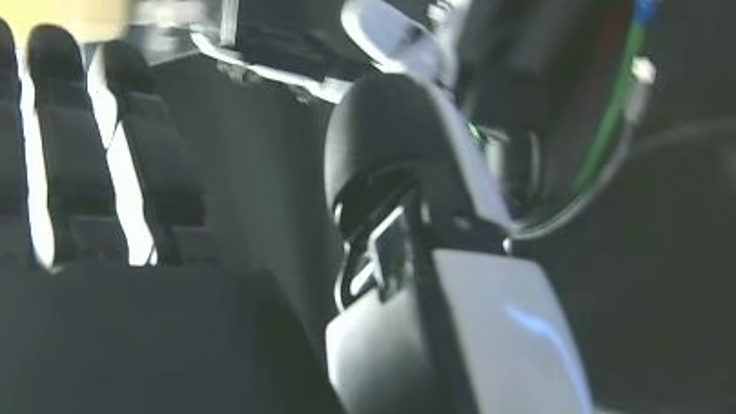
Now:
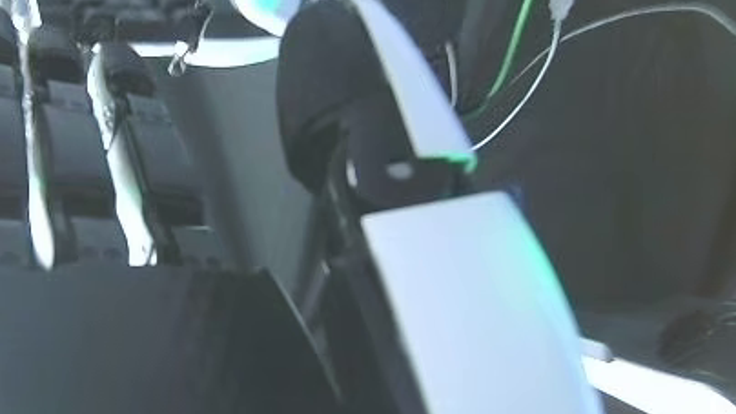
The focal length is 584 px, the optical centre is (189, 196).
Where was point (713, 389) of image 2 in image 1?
out of view
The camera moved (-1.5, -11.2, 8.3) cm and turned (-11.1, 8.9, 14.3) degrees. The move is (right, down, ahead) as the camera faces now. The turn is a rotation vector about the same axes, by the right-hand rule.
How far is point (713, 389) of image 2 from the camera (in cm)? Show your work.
Same point in image 1: out of view, so can't triangulate
Estimated depth ≈ 35.4 cm
